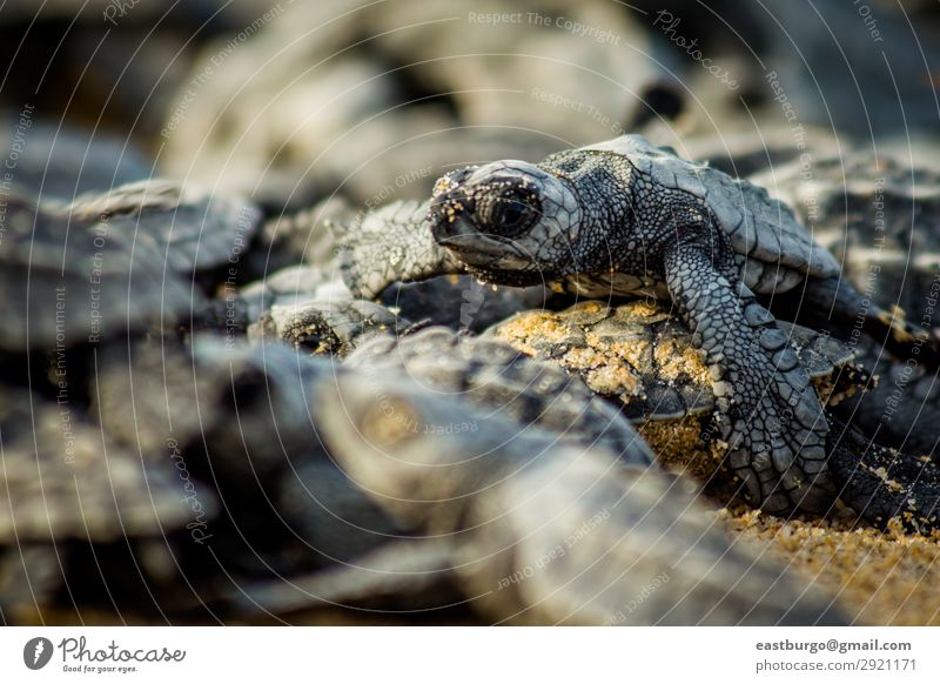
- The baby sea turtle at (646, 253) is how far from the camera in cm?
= 11.8
